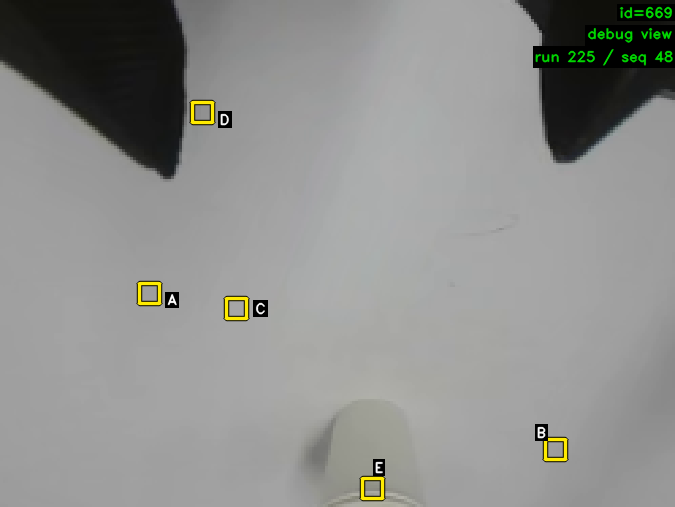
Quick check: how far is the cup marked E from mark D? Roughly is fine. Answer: Roughly 23 centimeters in a straight line.
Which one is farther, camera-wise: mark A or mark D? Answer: Mark A sits farther back.
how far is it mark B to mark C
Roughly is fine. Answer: Estimated: 25 centimeters.
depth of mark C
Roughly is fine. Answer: 43 centimeters.
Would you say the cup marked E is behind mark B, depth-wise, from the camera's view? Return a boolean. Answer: false
